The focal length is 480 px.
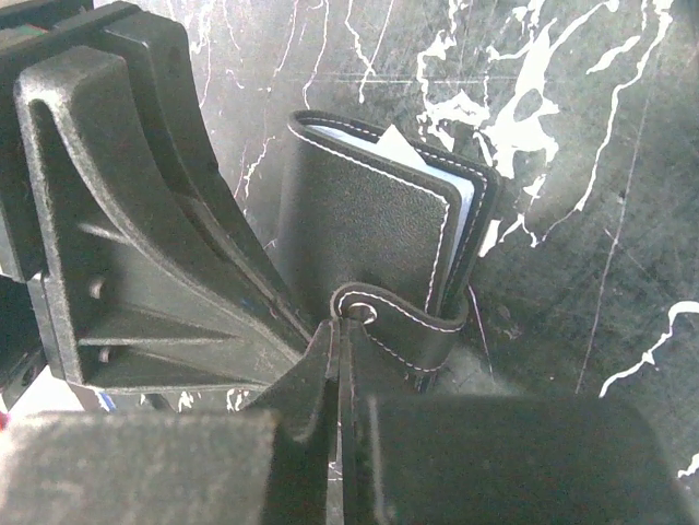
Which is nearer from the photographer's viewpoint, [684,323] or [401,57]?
[684,323]

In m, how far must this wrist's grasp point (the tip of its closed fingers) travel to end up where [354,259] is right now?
0.022

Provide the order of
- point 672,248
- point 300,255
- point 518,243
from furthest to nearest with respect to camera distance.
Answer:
point 300,255
point 518,243
point 672,248

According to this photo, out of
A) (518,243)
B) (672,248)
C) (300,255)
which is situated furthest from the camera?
(300,255)

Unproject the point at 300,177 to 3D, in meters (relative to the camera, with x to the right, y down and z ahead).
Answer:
(-0.016, -0.027, 0.152)

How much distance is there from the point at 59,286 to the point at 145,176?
0.118 feet

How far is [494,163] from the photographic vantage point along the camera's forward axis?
5.53 inches

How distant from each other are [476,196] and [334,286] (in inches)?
2.11

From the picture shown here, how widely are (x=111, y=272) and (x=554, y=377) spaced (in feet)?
0.441

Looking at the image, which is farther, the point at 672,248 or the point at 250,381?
the point at 250,381

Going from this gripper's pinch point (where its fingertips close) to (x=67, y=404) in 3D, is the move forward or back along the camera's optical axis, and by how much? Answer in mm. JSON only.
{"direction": "forward", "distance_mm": 338}

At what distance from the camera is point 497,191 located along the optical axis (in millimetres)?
138

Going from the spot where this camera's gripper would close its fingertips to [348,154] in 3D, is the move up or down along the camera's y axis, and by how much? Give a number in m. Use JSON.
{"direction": "up", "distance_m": 0.052}

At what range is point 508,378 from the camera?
0.155m

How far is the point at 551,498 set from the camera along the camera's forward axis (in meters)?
0.029

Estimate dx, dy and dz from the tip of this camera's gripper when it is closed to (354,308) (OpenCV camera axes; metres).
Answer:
(0.004, -0.006, -0.002)

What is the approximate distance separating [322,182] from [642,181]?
3.41 inches

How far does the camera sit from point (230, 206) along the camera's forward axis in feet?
0.474

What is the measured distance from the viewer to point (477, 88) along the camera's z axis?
5.44 inches

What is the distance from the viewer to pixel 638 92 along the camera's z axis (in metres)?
0.113

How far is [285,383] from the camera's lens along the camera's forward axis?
91 mm

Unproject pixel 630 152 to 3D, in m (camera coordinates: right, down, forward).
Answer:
(0.070, -0.027, 0.117)

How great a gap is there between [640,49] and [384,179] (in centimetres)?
6.8

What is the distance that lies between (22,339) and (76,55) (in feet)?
0.270

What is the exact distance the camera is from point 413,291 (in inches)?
5.47

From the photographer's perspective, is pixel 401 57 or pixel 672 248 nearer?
pixel 672 248

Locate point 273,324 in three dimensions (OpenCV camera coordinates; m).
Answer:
(-0.023, 0.019, 0.144)
